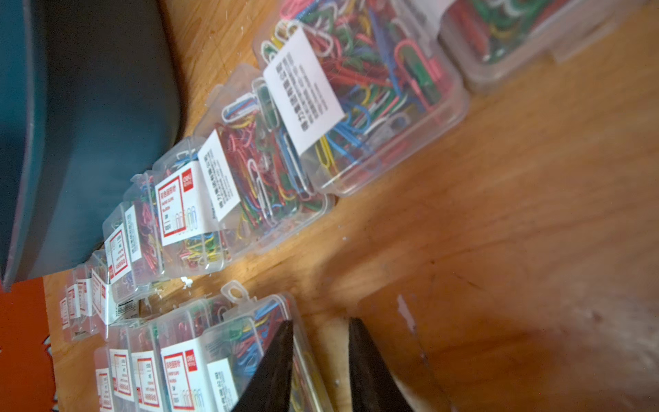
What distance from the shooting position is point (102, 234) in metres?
0.210

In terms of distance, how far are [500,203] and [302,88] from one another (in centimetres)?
7.0

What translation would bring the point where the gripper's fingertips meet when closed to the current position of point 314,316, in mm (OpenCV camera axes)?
(-5, 0, 12)

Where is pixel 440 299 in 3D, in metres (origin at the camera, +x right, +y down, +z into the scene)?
(0.040, 0.031, 0.078)

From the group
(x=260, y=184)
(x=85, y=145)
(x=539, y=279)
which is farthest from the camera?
(x=85, y=145)

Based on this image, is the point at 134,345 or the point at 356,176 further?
the point at 134,345

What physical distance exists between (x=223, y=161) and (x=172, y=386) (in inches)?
4.91

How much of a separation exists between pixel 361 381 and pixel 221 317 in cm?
9.3

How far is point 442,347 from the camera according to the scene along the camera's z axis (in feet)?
0.255

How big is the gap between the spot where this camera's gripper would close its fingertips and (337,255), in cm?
3.0

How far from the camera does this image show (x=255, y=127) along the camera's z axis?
0.320 feet

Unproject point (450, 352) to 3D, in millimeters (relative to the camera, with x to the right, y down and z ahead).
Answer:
(43, 47, 76)

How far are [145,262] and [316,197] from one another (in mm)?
145

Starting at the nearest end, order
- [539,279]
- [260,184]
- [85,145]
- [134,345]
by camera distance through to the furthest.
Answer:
1. [539,279]
2. [260,184]
3. [85,145]
4. [134,345]

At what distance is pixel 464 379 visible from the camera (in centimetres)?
7.4

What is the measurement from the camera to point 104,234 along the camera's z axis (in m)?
0.202

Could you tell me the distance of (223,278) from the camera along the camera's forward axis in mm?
148

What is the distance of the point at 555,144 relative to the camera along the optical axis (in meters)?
0.061

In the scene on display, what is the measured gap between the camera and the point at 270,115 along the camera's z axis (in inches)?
3.66

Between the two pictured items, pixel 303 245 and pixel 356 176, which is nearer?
pixel 356 176

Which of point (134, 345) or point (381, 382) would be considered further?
point (134, 345)

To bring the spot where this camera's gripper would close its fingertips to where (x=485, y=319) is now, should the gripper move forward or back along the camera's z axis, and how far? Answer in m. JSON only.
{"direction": "back", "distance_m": 0.024}

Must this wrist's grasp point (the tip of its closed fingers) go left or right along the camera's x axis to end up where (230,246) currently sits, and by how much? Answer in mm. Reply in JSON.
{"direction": "left", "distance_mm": 46}

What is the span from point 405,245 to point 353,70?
5.7 centimetres

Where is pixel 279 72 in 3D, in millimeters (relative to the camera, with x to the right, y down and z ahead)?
(-15, -43, 83)

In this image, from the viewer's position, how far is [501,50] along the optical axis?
0.178 feet

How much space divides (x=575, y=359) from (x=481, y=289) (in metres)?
0.024
